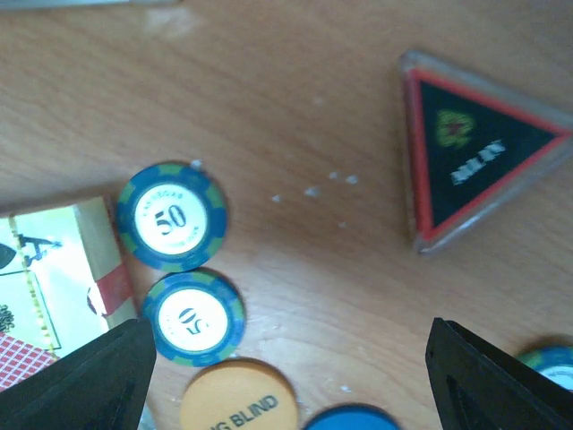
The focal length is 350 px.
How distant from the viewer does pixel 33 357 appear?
0.391 feet

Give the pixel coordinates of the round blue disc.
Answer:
(349, 419)

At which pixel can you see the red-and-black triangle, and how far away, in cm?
[474,170], 12.1 cm

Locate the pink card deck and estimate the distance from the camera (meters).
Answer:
(53, 278), 0.113 meters

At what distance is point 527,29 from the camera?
0.379 feet

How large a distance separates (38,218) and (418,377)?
0.494 feet

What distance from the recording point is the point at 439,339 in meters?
0.088

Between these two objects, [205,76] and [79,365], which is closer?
[79,365]

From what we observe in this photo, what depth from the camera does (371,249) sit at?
131 mm

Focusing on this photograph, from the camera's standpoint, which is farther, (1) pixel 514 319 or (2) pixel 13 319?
(1) pixel 514 319

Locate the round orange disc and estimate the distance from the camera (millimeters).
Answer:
(237,404), 141 millimeters

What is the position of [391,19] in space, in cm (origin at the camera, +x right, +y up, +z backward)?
(3.5, 6.5, -11.5)

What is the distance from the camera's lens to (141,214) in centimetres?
12.6

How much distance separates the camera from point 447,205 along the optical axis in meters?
0.124

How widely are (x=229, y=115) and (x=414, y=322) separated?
10.5 centimetres

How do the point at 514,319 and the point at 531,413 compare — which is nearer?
the point at 531,413

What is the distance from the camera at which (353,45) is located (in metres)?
0.117

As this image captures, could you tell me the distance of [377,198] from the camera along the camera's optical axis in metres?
0.127

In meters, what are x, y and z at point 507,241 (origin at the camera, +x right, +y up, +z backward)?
(0.082, -0.010, -0.130)
